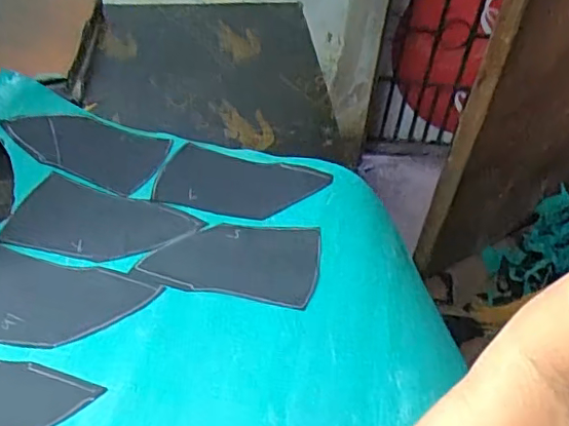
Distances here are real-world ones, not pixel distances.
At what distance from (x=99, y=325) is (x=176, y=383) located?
0.278 ft

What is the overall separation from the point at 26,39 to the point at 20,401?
0.505 meters

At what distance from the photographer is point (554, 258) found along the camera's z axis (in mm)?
1421

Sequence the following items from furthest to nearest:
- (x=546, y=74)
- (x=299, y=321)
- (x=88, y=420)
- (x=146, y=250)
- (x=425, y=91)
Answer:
(x=425, y=91) > (x=546, y=74) > (x=146, y=250) > (x=299, y=321) > (x=88, y=420)

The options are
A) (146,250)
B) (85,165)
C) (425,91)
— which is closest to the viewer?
(146,250)

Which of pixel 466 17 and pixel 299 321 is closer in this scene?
pixel 299 321

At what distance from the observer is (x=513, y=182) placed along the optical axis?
140.8 centimetres

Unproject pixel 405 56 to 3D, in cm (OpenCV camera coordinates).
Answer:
(33.6, -43.5, 166.5)

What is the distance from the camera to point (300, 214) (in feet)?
1.905

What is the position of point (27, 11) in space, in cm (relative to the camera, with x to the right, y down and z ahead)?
(-34.1, -26.7, 78.5)

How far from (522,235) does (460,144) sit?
1.536 feet

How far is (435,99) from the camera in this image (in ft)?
5.885

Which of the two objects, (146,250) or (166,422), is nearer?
(166,422)

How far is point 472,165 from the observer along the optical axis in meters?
1.276

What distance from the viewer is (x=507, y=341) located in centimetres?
30.0

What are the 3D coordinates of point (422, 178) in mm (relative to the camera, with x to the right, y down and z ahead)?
(403, -102, 1754)

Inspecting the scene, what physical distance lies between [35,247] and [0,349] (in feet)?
0.359

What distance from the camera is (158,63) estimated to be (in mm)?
828

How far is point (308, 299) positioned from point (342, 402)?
0.095 metres

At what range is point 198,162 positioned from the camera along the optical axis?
0.665 meters

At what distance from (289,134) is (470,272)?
934mm

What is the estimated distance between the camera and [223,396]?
456 mm

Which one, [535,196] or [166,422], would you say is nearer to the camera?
[166,422]
